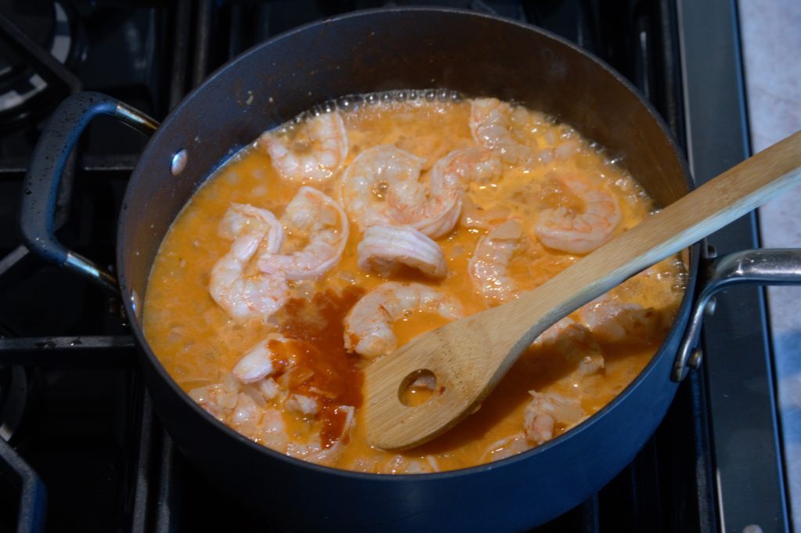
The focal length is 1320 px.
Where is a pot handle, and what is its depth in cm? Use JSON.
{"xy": [54, 172], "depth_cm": 62.1}
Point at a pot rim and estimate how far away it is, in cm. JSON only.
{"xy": [436, 475], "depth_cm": 55.4}
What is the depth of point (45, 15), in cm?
79.6
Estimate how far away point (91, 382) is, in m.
0.696
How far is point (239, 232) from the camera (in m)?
0.730
